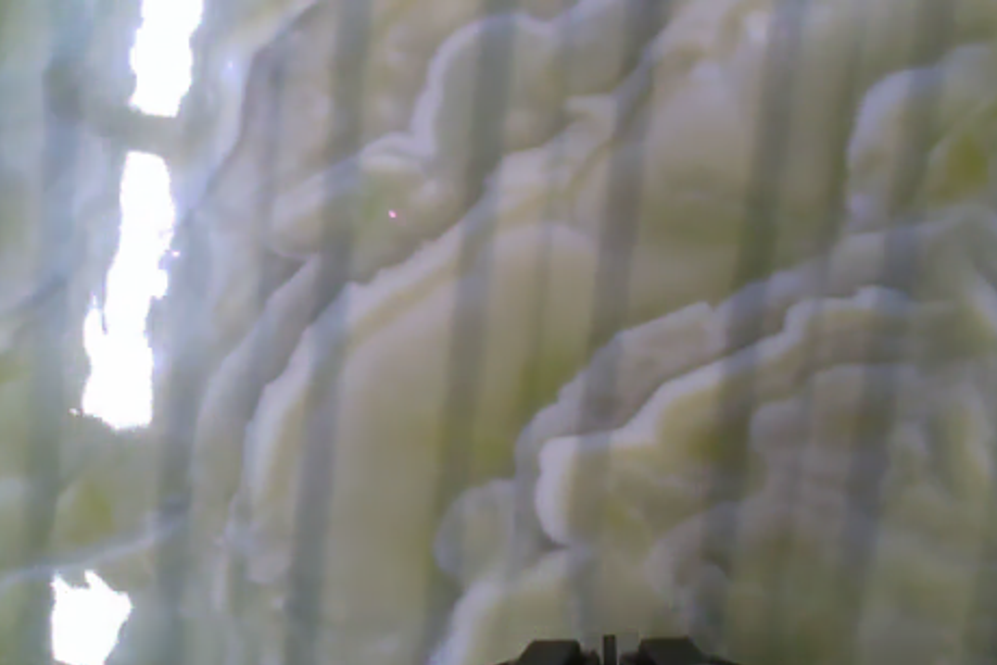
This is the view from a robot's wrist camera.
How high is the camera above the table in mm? Approx. 278 mm
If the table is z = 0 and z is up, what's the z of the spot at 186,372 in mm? Approx. 0 mm
